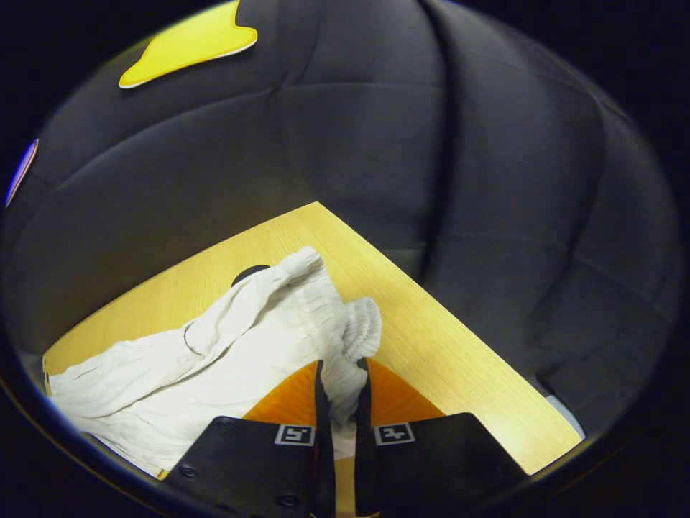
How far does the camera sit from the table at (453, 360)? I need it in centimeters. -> ~14.0cm
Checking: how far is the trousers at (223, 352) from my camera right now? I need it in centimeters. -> ~16.0cm
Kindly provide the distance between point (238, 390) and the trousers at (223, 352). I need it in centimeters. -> ~4.3cm
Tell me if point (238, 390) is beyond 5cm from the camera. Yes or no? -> yes
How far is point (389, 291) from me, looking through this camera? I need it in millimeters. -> ~200mm
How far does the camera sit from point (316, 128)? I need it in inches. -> ~9.8in
